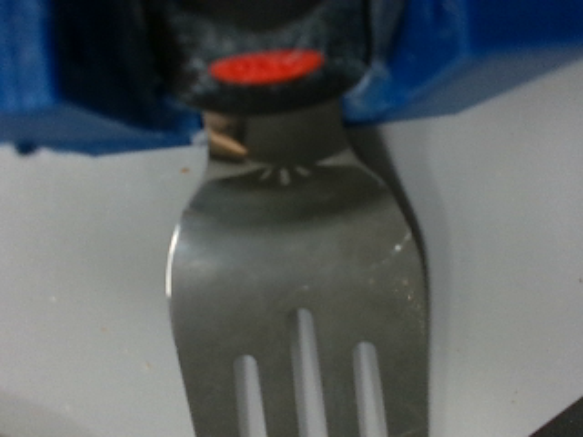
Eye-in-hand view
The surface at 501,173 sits 9 cm from the camera.
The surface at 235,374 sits 10 cm from the camera.
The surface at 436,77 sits 4 cm from the camera.
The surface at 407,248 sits 9 cm from the camera.
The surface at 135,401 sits 10 cm from the camera.
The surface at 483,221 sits 9 cm from the camera.
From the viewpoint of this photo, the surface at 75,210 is 9 cm away.
